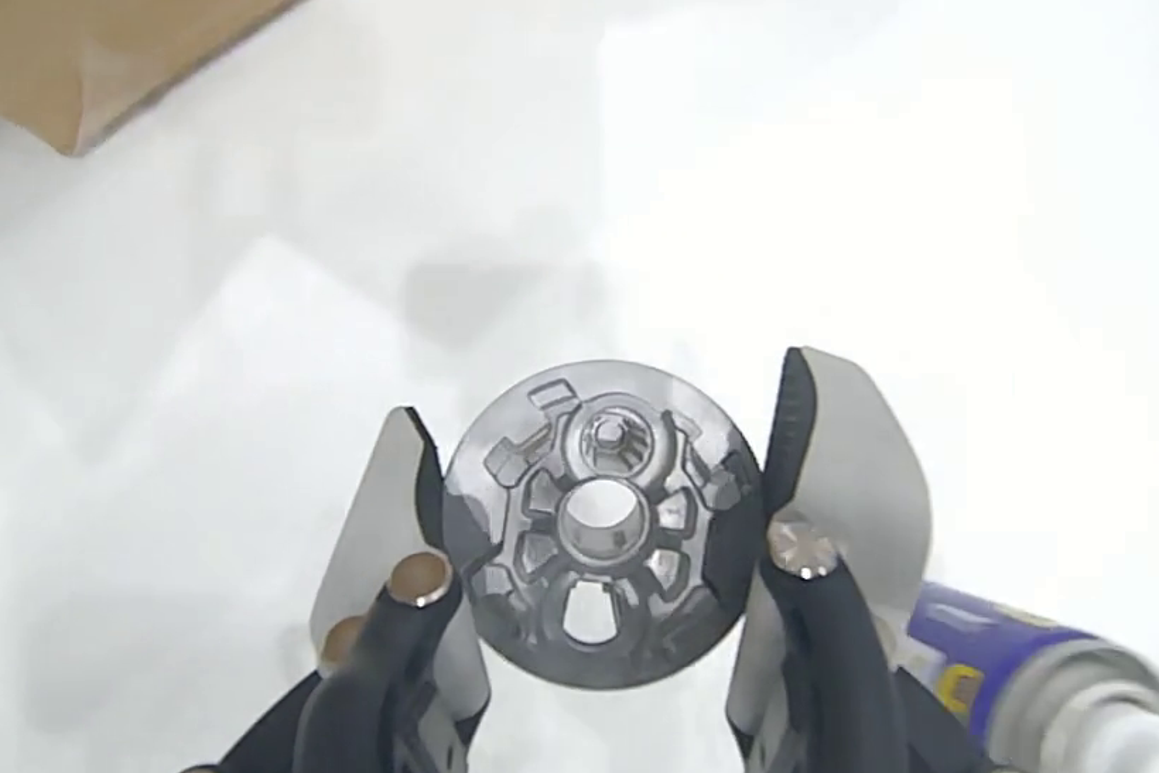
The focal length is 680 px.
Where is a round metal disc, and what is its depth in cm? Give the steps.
Pixel: (602, 499)
Endpoints: (604, 362), (604, 688)
Size in the image = 688 - 362 = 326 px
Actual size: about 4.9 cm
Depth = focal length * actual size / size in the image = 680 * 4.9 / 326 = 10.2 cm
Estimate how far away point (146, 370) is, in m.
0.20
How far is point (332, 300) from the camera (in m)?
0.21
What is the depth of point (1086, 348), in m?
0.23
